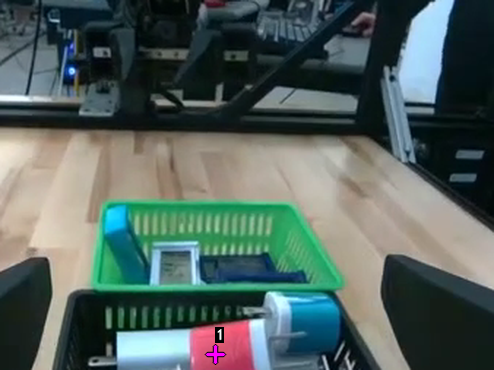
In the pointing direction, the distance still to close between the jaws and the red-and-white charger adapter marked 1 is 7.3 centimeters.
